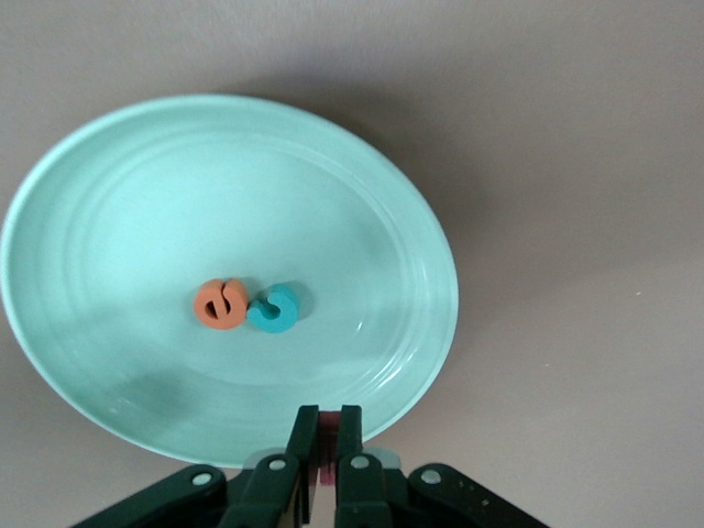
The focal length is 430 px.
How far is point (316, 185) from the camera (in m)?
0.186
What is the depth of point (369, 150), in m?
0.160
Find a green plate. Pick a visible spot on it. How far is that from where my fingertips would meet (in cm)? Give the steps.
Where the fingertips would meet: at (328, 430), depth: about 16.4 cm
Green plate: at (132, 176), depth: about 17.9 cm
Ahead = object depth - fingertip depth = 17.9 - 16.4 = 1.5 cm
Right of the fingertips: about -8.4 cm
Down from the fingertips: about -10.1 cm
Total distance = sqrt(ahead^2 + right^2 + down^2) = sqrt(1.5^2 + (-8.4)^2 + (-10.1)^2) = 13.2 cm
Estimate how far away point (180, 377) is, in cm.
23.0
